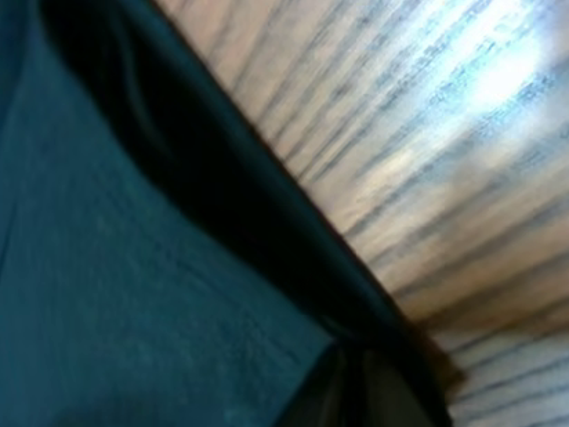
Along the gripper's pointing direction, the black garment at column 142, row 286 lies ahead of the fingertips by 43 millimetres.
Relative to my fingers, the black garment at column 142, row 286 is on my left.
